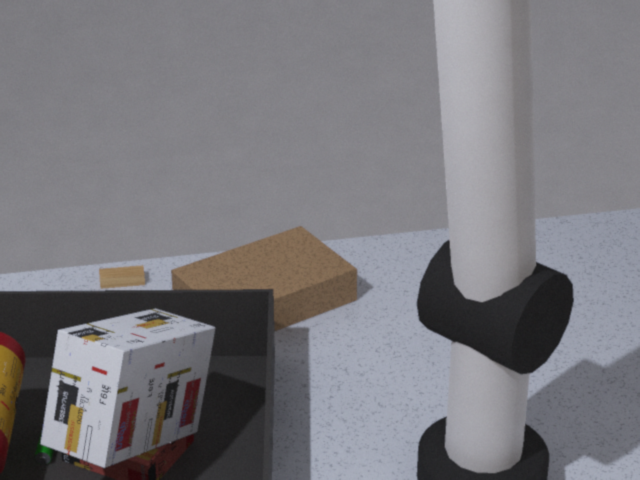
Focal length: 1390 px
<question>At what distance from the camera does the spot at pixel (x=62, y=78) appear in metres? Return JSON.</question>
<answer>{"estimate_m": 3.56}</answer>
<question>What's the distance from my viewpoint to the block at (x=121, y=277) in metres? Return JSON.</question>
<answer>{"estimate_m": 1.41}</answer>
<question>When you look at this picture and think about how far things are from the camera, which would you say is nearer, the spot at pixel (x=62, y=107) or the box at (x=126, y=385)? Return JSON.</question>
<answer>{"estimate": "box at (x=126, y=385)"}</answer>
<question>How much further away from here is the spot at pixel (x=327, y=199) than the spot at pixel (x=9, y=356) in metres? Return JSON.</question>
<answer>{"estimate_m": 1.87}</answer>
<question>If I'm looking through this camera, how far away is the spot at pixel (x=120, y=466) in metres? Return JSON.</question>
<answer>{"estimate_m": 1.15}</answer>
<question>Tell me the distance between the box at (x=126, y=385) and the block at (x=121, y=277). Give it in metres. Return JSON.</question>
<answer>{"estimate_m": 0.37}</answer>
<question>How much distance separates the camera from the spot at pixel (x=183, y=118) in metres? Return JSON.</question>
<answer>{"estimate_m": 3.36}</answer>
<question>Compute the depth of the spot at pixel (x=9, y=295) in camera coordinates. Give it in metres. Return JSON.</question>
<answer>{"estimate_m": 1.27}</answer>
